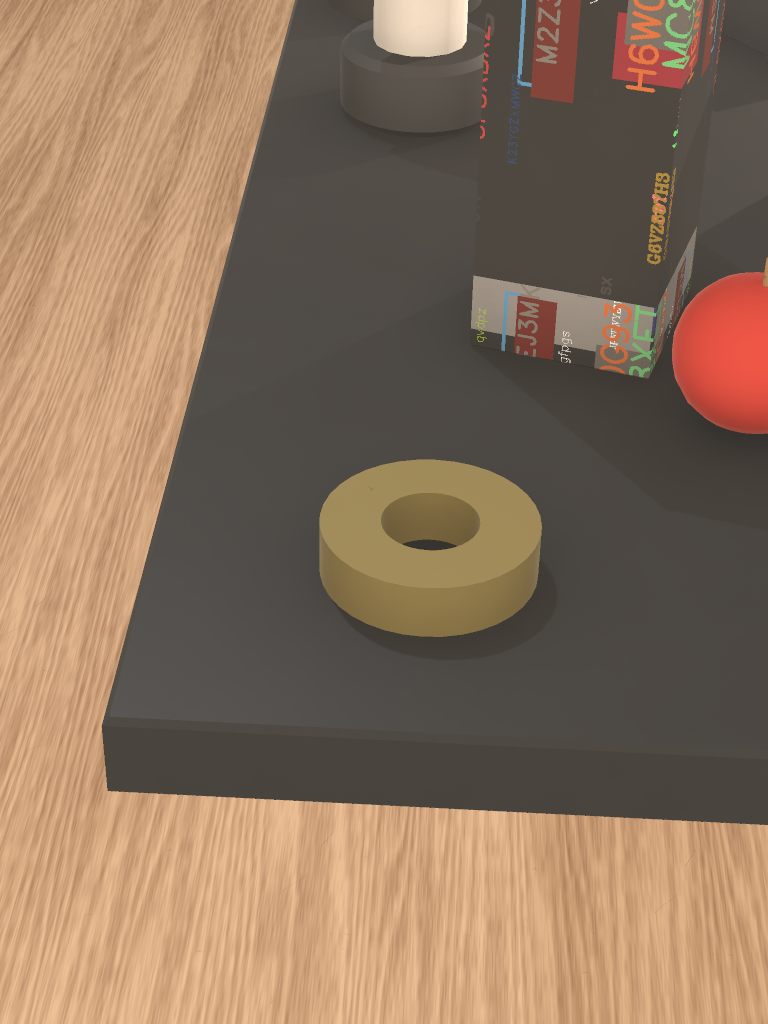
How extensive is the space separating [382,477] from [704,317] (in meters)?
0.132

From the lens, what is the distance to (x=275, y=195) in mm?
848

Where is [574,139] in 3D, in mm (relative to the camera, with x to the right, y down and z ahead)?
(68, -133, 680)

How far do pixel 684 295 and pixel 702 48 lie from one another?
0.384ft

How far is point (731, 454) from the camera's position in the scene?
0.682m

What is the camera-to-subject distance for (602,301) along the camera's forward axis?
28.01 inches

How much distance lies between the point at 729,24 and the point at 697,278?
0.278 metres

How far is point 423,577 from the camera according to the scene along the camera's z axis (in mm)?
587

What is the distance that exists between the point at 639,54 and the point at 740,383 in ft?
0.388

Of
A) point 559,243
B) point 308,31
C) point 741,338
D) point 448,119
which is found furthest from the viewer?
point 308,31

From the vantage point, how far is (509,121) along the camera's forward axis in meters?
0.684

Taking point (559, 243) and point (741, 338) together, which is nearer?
point (741, 338)

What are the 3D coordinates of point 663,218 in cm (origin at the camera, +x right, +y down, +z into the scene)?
(10.0, -10.5, 68.5)

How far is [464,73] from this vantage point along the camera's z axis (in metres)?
0.886

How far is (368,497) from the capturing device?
0.622 meters

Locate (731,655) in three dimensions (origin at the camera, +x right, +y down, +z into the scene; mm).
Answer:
(107, 44, 589)

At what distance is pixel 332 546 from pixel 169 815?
1019mm

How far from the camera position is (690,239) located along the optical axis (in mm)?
752

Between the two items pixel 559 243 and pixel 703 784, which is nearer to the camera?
pixel 703 784

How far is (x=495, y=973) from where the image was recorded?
1444 mm

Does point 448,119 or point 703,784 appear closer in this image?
point 703,784

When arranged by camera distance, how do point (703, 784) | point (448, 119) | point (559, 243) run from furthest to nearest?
point (448, 119)
point (559, 243)
point (703, 784)

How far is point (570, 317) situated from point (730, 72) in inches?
12.37
